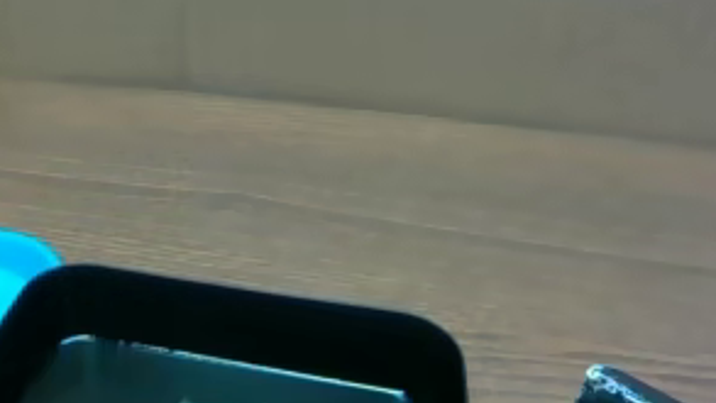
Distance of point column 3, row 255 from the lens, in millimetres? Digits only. 399
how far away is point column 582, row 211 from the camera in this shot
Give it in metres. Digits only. 0.536
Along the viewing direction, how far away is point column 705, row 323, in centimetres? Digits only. 45.1
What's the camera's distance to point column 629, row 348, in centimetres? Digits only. 42.4
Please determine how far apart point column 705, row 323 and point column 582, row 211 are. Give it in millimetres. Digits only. 107
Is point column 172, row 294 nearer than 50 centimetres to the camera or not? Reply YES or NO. YES
